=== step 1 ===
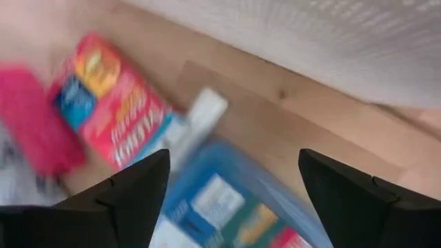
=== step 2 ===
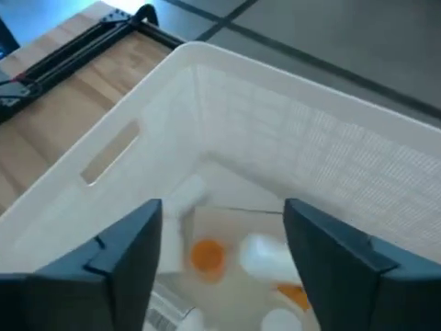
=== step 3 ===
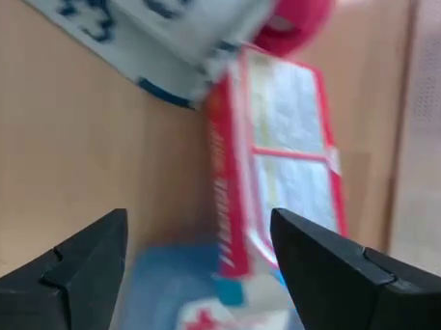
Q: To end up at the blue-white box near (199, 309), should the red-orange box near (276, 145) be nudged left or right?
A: left
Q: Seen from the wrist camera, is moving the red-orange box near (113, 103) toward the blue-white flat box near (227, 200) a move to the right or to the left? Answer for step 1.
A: right
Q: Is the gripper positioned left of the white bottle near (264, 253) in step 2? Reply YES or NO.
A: YES
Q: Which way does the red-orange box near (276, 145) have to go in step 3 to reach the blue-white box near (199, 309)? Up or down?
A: down
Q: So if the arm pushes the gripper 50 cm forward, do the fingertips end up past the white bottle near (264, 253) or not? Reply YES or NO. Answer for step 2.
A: YES
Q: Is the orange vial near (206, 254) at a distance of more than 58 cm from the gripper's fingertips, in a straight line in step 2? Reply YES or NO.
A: NO
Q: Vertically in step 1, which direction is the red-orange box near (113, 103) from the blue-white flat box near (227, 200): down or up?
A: up
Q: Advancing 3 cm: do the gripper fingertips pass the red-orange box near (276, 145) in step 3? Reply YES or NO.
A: NO
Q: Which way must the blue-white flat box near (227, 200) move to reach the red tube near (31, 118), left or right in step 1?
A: left
